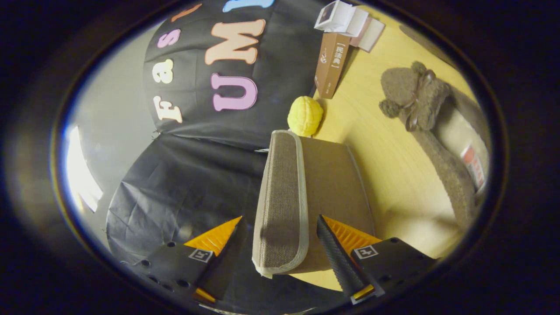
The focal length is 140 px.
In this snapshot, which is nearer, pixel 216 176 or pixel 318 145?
pixel 318 145

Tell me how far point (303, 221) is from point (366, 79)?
34.9 centimetres

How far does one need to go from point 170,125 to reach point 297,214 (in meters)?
1.467

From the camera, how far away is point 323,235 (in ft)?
0.374

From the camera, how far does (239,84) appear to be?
70.9 centimetres

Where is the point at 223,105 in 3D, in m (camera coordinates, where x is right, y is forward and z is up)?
(-0.410, 0.850, 0.451)

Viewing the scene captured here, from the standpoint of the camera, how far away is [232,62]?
573 millimetres

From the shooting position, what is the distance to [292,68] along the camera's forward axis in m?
0.610

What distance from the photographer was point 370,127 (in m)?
0.241

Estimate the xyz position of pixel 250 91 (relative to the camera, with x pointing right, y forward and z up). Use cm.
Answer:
(-20.5, 75.6, 49.8)

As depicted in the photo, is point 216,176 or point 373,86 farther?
point 216,176

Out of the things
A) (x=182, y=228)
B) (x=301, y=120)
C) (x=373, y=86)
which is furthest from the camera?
(x=182, y=228)

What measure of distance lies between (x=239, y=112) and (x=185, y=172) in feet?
2.060

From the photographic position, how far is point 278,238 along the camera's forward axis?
0.128 m

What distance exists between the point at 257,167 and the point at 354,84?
0.839 m

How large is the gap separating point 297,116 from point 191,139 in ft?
3.524

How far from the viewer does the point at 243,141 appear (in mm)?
1133

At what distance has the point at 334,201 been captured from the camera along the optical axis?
0.188 m

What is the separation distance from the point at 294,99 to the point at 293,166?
28.69 inches

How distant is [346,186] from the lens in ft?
0.708

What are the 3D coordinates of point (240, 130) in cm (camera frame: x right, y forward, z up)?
(-32.5, 103.1, 28.7)

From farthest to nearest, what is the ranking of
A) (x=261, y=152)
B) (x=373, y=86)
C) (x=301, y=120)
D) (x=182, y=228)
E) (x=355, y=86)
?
(x=261, y=152), (x=182, y=228), (x=301, y=120), (x=355, y=86), (x=373, y=86)

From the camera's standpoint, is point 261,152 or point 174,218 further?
point 261,152
